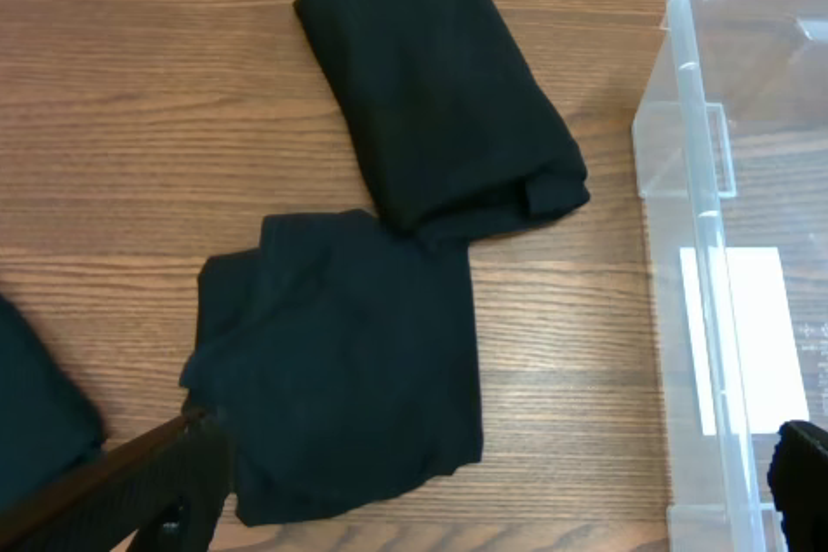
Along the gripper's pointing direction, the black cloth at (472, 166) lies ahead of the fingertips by 9.9 inches.
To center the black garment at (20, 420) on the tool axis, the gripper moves 10.4 inches to the left and 6.0 inches down.
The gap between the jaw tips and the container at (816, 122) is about 17.2 inches.
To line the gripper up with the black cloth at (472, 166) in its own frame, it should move 0.6 inches to the left and 1.5 inches down.
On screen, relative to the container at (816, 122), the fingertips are lower.
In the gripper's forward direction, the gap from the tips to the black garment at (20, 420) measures 6.3 inches.
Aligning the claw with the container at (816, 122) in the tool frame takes 9.6 inches to the right and 1.5 inches down.
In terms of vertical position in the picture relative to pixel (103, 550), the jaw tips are further up.
